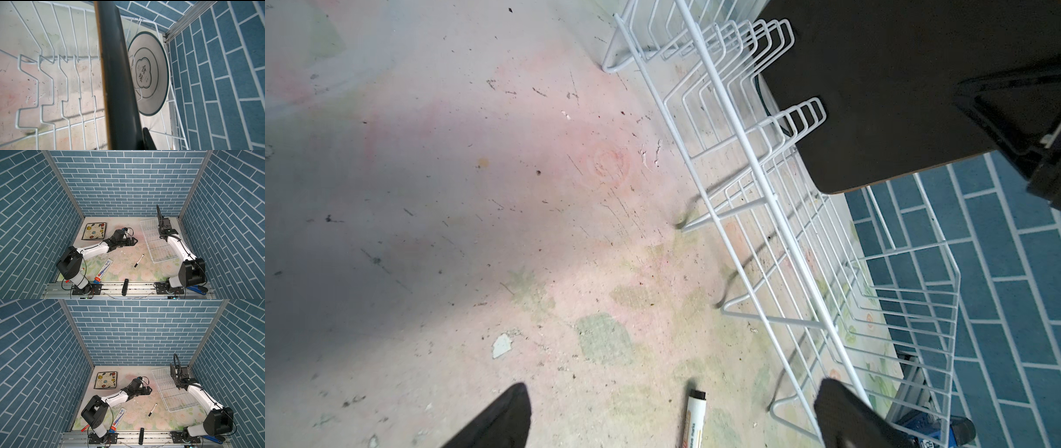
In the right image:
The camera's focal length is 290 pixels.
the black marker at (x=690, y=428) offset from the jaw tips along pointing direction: 7.4 cm.
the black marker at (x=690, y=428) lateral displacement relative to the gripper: 1.6 cm right.
